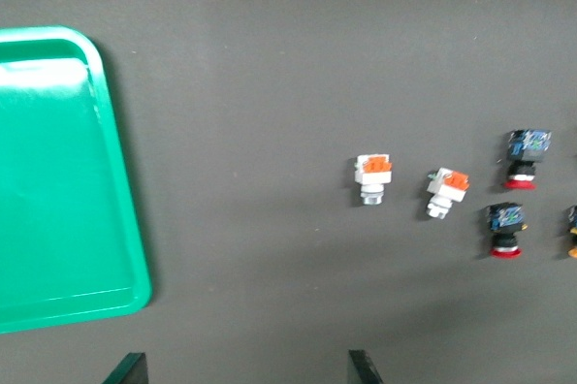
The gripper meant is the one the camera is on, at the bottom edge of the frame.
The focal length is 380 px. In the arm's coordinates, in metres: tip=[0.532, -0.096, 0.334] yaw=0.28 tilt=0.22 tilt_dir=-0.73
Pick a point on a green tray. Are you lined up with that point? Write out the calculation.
Green tray: pixel (50, 246)
Where the gripper would land: (233, 214)
Offset right in the image ≈ -0.230 m
Offset up in the image ≈ -0.032 m
Image right, in the arm's axes = (cos(yaw), sin(yaw)) = (cos(0.28), sin(0.28)) = (0.961, 0.276)
Image up, in the arm's axes = (-sin(yaw), cos(yaw)) = (-0.276, 0.961)
Move = offset right × image right + offset up × image up = -0.230 × (0.961, 0.276) + (-0.032) × (-0.276, 0.961) = (-0.212, -0.094) m
Goal = tip + move = (0.532, -0.096) + (-0.212, -0.094) = (0.320, -0.190) m
Length of the move = √((-0.212)² + (-0.094)²) = 0.232 m
Lined up (within 0.02 m)? 0.232 ≥ 0.02, so no
